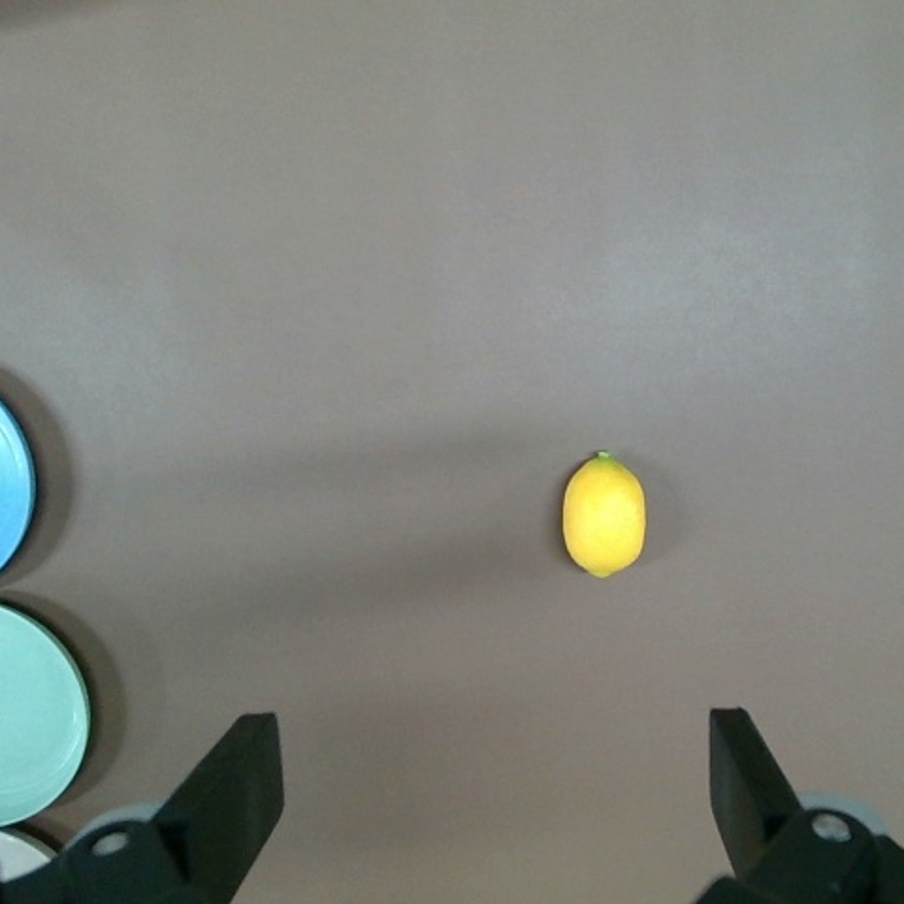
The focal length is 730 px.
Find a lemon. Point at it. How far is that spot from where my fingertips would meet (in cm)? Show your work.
Where the fingertips would meet: at (497, 720), depth: about 16.4 cm
Lemon: at (605, 498), depth: about 52.1 cm
Forward = object depth - fingertip depth = 52.1 - 16.4 = 35.7 cm
Right of the fingertips: about 5.4 cm
Down from the fingertips: about -2.9 cm
Distance = sqrt(forward^2 + right^2 + down^2) = sqrt(35.7^2 + 5.4^2 + (-2.9)^2) = 36.2 cm
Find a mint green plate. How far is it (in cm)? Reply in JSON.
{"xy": [10, 686], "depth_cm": 59.8}
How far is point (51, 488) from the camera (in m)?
0.588
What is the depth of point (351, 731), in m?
0.610
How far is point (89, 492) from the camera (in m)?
0.588
